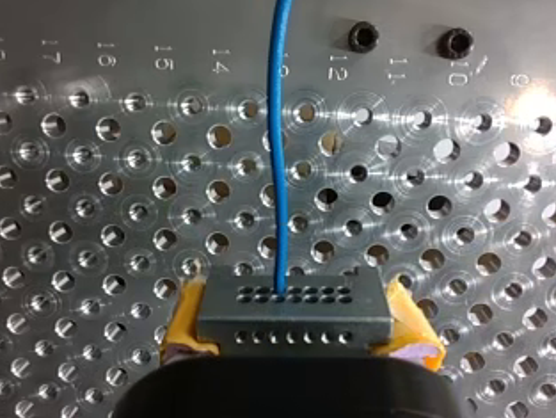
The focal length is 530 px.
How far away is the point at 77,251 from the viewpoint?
0.681ft

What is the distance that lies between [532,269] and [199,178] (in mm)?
126

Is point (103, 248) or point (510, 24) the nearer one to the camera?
point (510, 24)

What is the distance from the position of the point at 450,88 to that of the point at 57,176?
14.4 cm

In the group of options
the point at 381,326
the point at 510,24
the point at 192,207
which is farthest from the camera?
the point at 192,207

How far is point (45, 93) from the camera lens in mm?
194

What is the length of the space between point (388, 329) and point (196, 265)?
11.8cm

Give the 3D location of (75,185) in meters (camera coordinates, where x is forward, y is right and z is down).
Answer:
(0.201, -0.075, -0.009)

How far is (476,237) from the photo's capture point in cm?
19.3

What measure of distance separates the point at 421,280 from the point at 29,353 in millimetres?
160

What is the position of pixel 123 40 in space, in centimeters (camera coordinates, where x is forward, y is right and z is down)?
(18.7, -5.3, -5.8)

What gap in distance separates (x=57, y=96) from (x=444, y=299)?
0.159 meters

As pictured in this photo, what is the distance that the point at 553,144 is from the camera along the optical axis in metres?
0.183

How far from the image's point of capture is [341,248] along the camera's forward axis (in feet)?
0.650

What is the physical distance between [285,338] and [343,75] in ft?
0.362

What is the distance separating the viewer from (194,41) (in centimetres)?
18.5

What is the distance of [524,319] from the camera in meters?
0.199

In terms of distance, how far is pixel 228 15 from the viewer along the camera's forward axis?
182 mm

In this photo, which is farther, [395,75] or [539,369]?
[539,369]

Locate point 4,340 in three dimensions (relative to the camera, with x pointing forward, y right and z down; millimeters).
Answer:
(219, -111, 54)

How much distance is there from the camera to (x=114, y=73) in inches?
7.47

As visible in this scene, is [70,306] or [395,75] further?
[70,306]

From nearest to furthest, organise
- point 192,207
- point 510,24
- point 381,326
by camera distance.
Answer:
1. point 381,326
2. point 510,24
3. point 192,207
